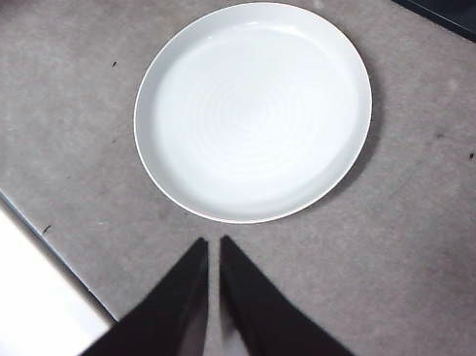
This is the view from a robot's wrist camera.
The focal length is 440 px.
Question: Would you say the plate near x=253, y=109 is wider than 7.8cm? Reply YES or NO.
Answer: YES

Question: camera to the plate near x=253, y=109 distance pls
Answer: Approximately 35.4cm

